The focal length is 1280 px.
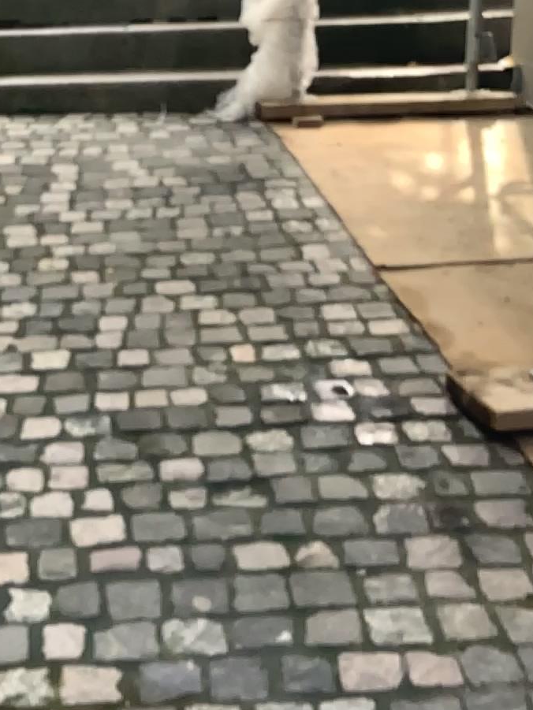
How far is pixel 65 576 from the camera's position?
2159 millimetres

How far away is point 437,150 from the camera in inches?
171

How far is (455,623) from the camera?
207 centimetres

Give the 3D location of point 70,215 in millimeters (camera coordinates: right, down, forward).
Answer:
(-585, -418, 3784)

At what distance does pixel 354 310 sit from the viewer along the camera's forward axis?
10.4 feet

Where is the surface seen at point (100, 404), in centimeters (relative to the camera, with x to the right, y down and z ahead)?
(-35, 11, 271)

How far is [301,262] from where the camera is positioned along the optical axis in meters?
3.46

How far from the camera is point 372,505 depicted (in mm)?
2383

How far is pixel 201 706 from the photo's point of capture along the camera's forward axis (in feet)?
6.15

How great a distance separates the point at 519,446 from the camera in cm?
259

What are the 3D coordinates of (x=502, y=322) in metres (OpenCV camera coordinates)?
(0.56, -0.08, 3.09)

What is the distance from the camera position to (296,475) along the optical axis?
2470 millimetres
